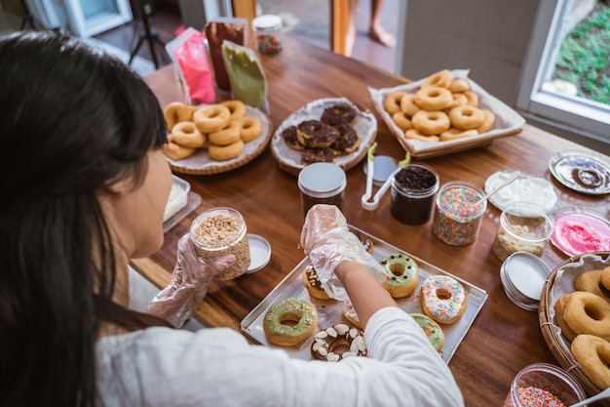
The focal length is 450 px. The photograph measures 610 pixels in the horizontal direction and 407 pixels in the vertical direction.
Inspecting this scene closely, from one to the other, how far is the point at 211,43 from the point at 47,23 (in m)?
3.39

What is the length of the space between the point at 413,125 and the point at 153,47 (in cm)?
262

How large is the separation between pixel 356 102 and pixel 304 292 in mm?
892

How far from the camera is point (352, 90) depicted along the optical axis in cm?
183

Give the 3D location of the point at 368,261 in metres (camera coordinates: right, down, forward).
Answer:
(0.15, 0.13, 1.02)

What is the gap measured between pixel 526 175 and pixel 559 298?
1.71 feet

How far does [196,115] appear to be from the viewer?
154 cm

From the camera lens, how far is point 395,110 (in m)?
1.62

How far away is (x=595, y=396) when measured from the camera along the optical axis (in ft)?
2.61

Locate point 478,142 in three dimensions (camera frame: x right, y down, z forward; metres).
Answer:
(0.57, -0.20, 1.48)

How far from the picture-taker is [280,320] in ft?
3.46

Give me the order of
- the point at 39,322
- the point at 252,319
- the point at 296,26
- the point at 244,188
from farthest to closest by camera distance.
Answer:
the point at 296,26
the point at 244,188
the point at 252,319
the point at 39,322

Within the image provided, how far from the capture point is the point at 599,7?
8.18ft

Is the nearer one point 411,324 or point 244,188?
point 411,324

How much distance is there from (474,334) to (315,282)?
38 centimetres

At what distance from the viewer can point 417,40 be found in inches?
105

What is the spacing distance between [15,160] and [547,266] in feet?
3.68

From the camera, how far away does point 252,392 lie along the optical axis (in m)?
0.65

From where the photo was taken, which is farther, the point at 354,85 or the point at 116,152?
the point at 354,85

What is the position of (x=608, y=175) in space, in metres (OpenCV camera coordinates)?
(0.92, -0.09, 1.37)

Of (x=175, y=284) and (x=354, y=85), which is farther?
(x=354, y=85)

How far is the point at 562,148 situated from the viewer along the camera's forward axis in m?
1.51

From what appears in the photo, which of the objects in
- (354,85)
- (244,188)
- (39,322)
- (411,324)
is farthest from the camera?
(354,85)
